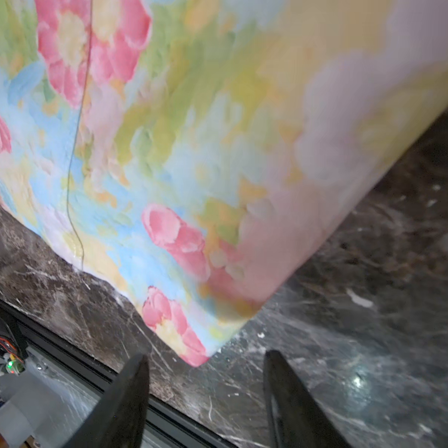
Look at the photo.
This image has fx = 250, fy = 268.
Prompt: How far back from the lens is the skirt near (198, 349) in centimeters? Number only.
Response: 12.3

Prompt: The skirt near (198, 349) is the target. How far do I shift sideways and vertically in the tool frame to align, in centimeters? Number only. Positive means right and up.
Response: (-0.3, -2.0)

